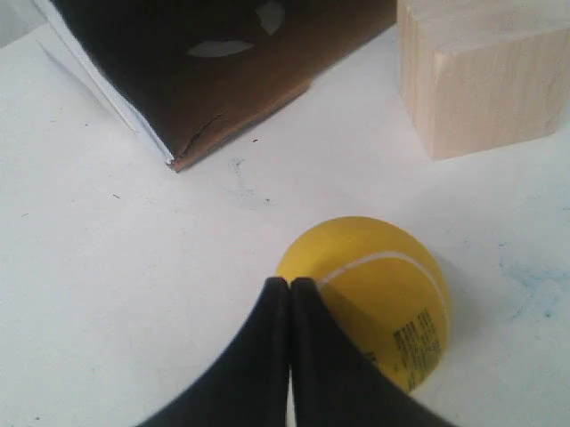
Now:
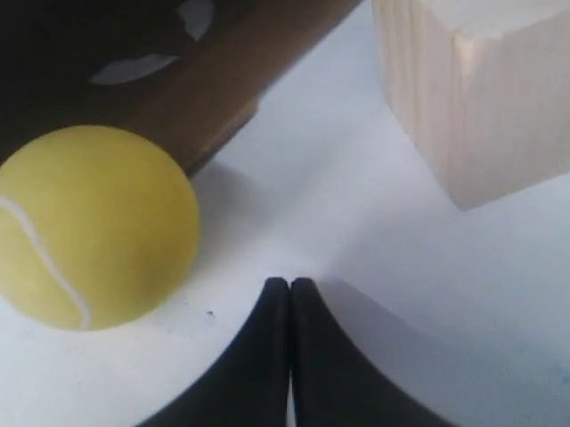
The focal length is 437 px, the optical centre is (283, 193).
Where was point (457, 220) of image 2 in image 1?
[428, 166]
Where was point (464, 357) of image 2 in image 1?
[415, 232]
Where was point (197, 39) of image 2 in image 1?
[270, 34]
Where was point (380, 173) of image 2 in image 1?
[387, 135]
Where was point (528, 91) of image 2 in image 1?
[473, 87]
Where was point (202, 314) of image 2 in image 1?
[262, 199]
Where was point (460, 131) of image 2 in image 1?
[433, 106]
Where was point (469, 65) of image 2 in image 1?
[440, 67]
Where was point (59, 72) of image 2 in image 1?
[163, 43]
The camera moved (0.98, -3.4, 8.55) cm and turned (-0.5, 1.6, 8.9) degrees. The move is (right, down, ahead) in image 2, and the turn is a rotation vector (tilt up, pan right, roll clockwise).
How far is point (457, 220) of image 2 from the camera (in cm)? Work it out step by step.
Match in image 1: (428, 166)
Lens distortion: small
Corrected for the turn = (428, 166) rotated by (0.5, -1.6, -8.9) degrees = (409, 141)
Shift in y = 141 - 220 = -79 px
Pixels from centre = 141 - 193 = -52 px
Depth = (focal length * move down - pixels from centre * move ahead) / shift = (437 * (-3.4) - (-52) * 8.55) / (-79) = (-1485.8 - (-444.6)) / (-79) = -1041.2 / (-79) = 13.2 cm
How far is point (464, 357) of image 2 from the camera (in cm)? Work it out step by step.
Match in image 1: (415, 232)
Lens distortion: small
Corrected for the turn = (415, 232) rotated by (0.5, -1.6, -8.9) degrees = (406, 208)
Shift in y = 208 - 357 = -149 px
Pixels from centre = 208 - 193 = 15 px
Depth = (focal length * move down - pixels from centre * move ahead) / shift = (437 * (-3.4) - 15 * 8.55) / (-149) = (-1485.8 - 128.25) / (-149) = -1614.05 / (-149) = 10.8 cm
